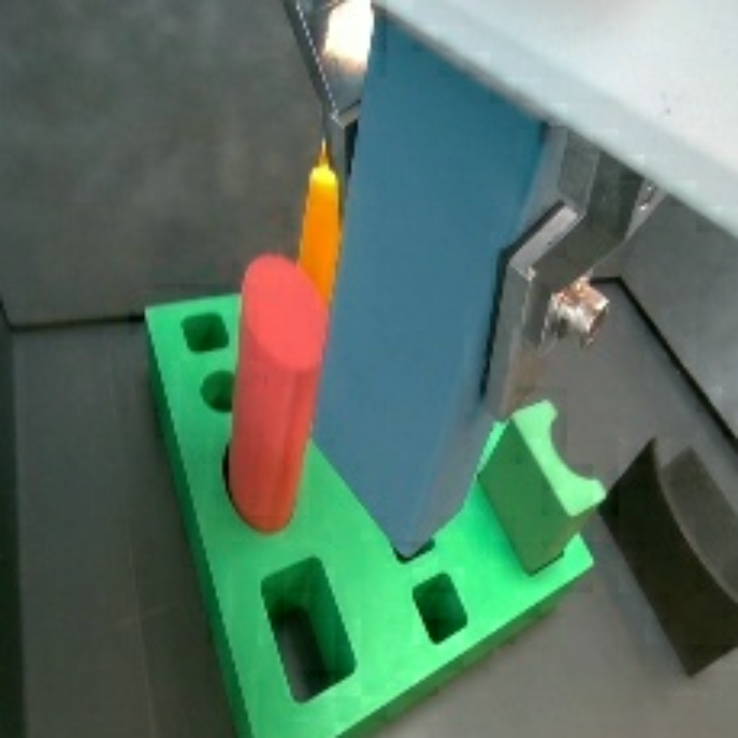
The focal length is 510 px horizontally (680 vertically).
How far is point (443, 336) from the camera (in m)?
0.124
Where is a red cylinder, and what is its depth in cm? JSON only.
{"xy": [281, 314], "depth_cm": 21.7}
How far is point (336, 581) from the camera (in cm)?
27.5
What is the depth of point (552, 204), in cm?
11.4
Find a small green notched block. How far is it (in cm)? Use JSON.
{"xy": [536, 501], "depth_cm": 30.0}
